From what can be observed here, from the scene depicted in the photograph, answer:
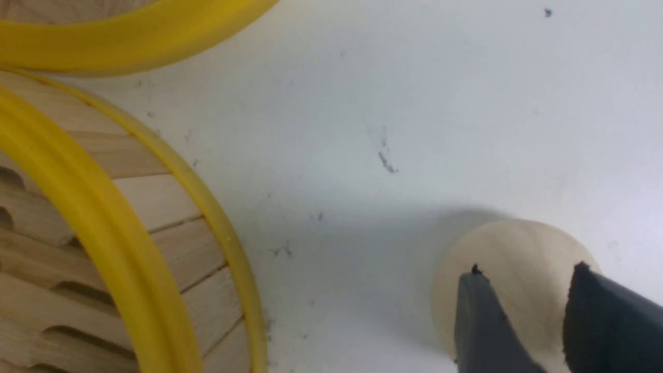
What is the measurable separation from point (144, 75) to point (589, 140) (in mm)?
158

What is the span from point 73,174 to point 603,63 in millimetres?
160

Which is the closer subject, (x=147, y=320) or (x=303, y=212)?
(x=147, y=320)

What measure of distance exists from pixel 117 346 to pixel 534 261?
0.13 metres

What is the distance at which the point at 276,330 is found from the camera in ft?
0.57

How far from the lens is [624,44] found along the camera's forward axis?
0.503 ft

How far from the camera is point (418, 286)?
0.17m

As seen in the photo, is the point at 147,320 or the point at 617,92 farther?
the point at 617,92

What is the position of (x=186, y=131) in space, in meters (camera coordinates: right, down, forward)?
(-0.057, -0.024, 0.174)

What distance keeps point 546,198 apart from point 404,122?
0.05 metres

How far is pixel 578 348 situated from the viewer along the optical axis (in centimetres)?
10.3

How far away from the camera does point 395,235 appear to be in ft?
0.54

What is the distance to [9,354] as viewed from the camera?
15.4cm

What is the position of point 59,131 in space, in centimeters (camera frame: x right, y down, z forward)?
(-7.4, -1.7, 12.4)

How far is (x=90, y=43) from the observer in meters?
0.15

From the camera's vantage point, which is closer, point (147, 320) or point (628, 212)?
point (147, 320)

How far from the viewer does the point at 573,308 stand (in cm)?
10.6

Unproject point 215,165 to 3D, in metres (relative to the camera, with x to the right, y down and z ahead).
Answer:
(-0.046, -0.011, 0.173)

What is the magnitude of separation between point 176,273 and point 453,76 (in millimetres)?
108

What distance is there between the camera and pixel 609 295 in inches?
3.73

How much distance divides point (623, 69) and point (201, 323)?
15.3cm
